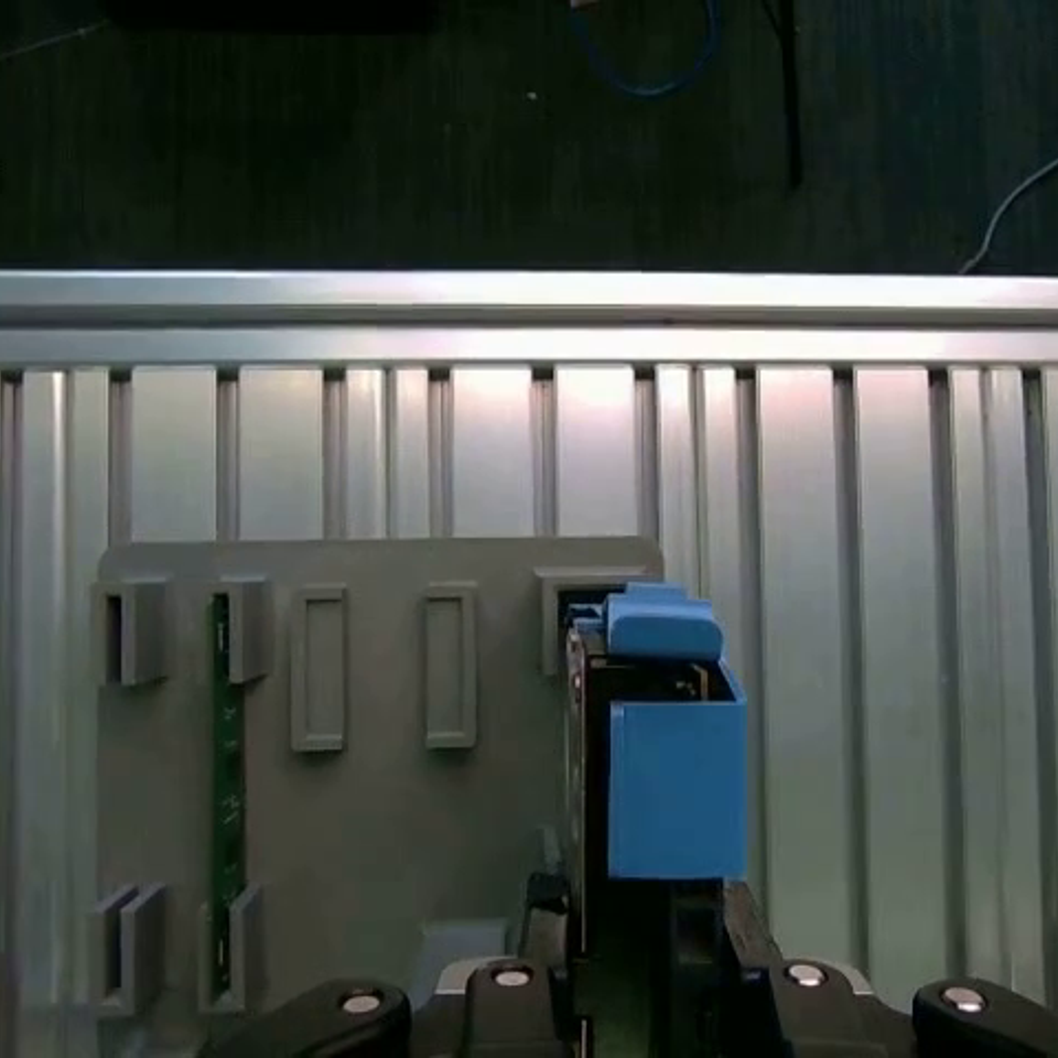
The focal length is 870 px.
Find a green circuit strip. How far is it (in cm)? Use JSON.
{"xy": [228, 721], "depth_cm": 30.1}
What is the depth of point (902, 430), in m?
0.35
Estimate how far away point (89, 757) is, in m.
0.32
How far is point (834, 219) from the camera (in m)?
1.21
